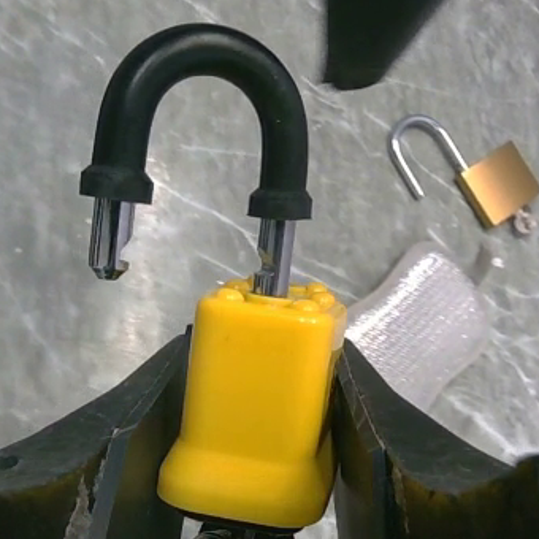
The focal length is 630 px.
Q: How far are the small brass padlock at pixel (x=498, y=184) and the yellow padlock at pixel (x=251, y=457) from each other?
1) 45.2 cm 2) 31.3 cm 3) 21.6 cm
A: 1
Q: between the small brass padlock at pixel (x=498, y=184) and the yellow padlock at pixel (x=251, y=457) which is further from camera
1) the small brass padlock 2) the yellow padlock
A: 1
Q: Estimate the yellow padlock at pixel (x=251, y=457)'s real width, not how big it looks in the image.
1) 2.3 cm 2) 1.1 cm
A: 1
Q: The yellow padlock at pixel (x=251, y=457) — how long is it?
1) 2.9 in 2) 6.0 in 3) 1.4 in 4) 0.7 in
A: 3
